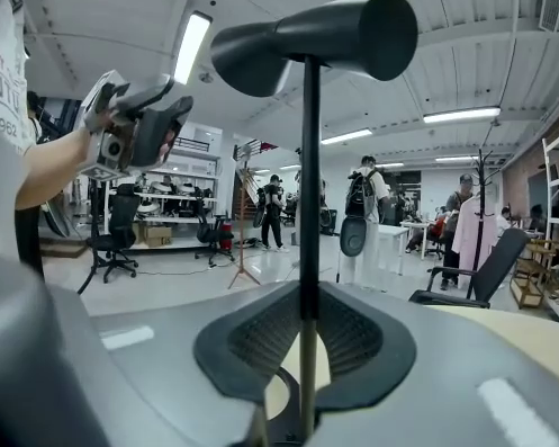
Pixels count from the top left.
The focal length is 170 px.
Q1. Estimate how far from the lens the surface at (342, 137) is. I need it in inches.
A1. 121.5

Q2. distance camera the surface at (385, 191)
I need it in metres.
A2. 1.581

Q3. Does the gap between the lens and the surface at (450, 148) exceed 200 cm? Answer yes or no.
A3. Yes.

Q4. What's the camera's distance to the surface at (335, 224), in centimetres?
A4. 484.6

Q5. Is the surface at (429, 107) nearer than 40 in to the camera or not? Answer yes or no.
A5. No.

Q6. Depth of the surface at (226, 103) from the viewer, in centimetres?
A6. 291.5

